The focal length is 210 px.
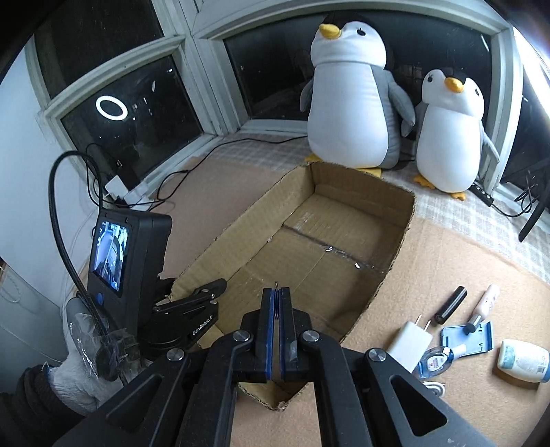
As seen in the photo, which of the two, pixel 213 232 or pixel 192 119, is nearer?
pixel 213 232

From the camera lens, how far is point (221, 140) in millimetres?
592

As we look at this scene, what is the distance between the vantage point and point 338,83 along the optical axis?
0.818 feet

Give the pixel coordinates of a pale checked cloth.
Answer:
(261, 146)

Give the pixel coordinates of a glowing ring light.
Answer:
(112, 108)

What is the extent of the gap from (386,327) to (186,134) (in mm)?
689

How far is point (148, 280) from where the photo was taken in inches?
4.63

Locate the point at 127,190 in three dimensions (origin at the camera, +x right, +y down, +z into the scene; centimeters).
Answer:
(-36.1, -11.8, 41.6)

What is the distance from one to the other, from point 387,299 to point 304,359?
0.18 m

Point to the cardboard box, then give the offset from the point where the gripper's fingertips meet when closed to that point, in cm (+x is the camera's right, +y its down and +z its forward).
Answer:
(309, 248), offset (4.2, -2.5, 13.9)

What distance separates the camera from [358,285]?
221 mm

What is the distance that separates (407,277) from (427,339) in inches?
3.28

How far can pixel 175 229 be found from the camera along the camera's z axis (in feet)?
1.20

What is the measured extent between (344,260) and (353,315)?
0.07m

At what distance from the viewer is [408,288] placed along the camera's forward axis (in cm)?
20.6

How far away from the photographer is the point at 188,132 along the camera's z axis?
566 mm

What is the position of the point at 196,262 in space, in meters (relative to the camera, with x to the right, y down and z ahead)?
(-0.087, 0.026, 0.220)

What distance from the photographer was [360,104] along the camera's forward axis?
25.5cm

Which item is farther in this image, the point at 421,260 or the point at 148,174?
the point at 148,174

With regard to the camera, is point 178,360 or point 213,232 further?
point 213,232
